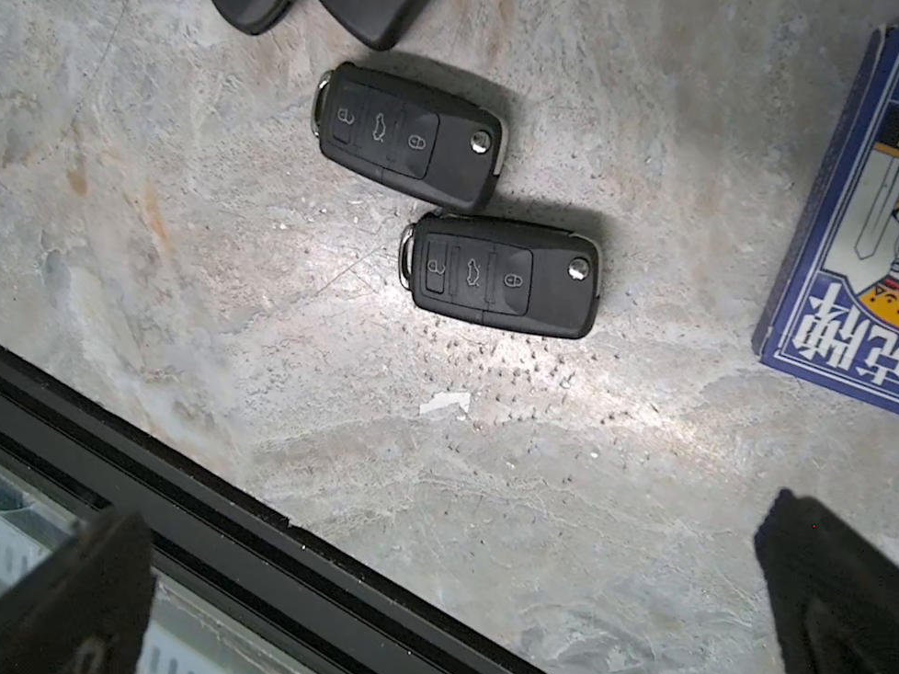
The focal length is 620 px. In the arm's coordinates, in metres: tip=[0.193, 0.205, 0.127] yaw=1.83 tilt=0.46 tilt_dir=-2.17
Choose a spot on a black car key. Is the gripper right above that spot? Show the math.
Black car key: pixel (417, 140)
Where the gripper would land: (570, 381)
Error right in the image ≈ -0.049 m
Error up in the image ≈ 0.076 m
Image right, in the arm's axes = (cos(yaw), sin(yaw)) = (cos(1.83), sin(1.83)) = (-0.256, 0.967)
Image up, in the arm's axes = (-sin(yaw), cos(yaw)) = (-0.967, -0.256)
Move = error right × image right + error up × image up = -0.049 × (-0.256, 0.967) + 0.076 × (-0.967, -0.256) = (-0.061, -0.067) m
Goal = tip + move = (0.193, 0.205) + (-0.061, -0.067) = (0.132, 0.138) m
Distance to move = √((-0.061)² + (-0.067)²) = 0.091 m
Lined up (within 0.02 m)? 0.091 ≥ 0.02, so no
